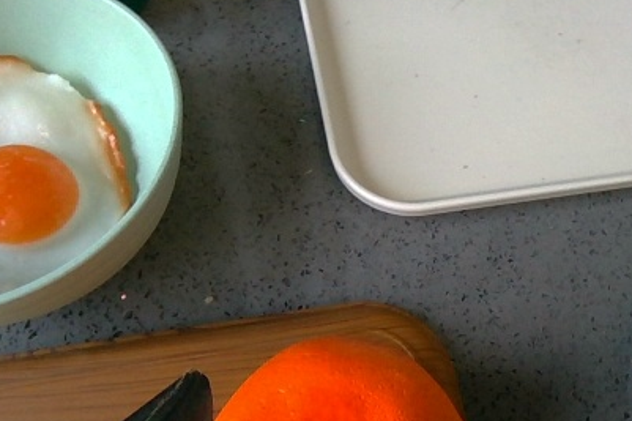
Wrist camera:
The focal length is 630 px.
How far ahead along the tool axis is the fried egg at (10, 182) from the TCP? 12.3 cm
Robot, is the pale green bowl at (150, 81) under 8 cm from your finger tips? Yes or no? no
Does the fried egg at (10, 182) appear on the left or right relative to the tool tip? left
